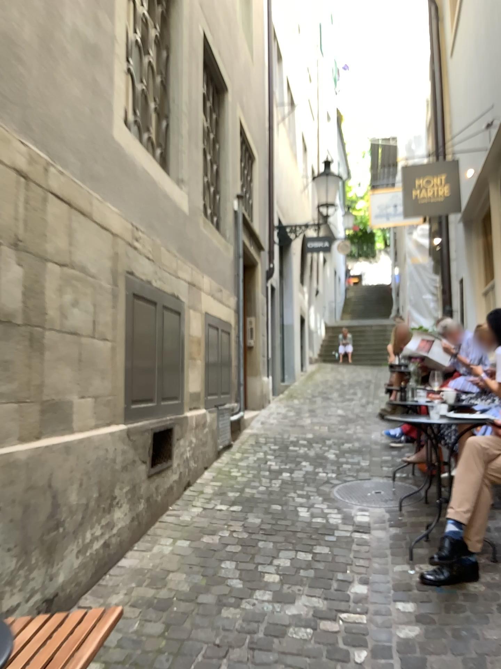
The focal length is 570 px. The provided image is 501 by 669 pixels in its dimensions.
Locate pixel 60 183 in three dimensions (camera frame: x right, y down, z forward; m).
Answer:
(-0.86, -0.67, 2.56)

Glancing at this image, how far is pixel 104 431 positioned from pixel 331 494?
2.01 meters

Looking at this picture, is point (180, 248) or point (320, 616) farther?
point (180, 248)

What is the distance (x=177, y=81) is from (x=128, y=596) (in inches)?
148

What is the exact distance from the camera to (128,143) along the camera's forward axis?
11.4 ft

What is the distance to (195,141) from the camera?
185 inches

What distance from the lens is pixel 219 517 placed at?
3732mm

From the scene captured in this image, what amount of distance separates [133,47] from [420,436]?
3.49m

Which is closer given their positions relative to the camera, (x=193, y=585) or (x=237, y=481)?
(x=193, y=585)

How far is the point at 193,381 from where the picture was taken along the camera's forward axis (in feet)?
15.3

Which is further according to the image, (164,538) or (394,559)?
(164,538)

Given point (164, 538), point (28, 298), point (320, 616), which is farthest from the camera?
point (164, 538)

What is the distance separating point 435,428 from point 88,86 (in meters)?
3.06

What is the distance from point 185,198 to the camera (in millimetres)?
4559

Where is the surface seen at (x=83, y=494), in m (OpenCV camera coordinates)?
(-0.79, 0.76, 2.66)

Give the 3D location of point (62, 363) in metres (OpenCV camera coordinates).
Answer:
(-0.85, 0.14, 2.54)

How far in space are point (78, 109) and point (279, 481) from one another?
313cm

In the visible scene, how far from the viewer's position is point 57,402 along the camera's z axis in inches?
97.9

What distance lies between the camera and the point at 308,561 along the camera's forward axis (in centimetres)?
305

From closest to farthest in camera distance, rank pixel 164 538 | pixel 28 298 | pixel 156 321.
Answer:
pixel 28 298
pixel 164 538
pixel 156 321

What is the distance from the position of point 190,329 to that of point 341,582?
2.38 metres

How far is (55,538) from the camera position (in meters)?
2.40

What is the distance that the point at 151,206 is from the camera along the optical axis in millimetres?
3807
